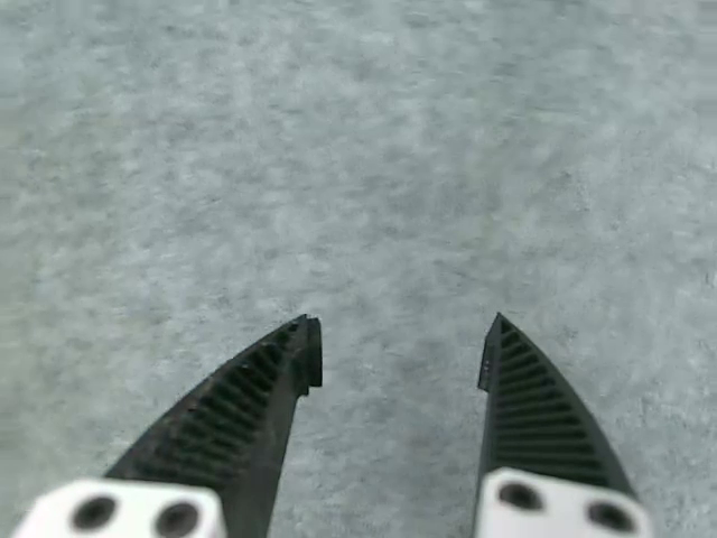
Query: Does the gap between the lens and the spot at pixel (711, 247) exceed 30 cm?
(A) No
(B) Yes
Result: A
Query: How far back from the lens is the spot at pixel (511, 94)?
(A) 20.3 cm
(B) 13.9 cm
(C) 6.5 cm
(D) 9.5 cm
Result: A
Query: The spot at pixel (95, 497) vs the spot at pixel (279, 35), which is nearer the lens?
(A) the spot at pixel (279, 35)
(B) the spot at pixel (95, 497)
Result: B
Query: Which of the spot at pixel (83, 21) and the spot at pixel (688, 392) is the camera farther from?
(A) the spot at pixel (688, 392)
(B) the spot at pixel (83, 21)
Result: A
Query: What is the depth value of the spot at pixel (443, 91)?
(A) 32.9 cm
(B) 19.8 cm
Result: B
Query: If I drew a straight line from the spot at pixel (95, 497) to the spot at pixel (711, 247), how long would it be?
(A) 52.0 cm
(B) 24.0 cm
Result: B
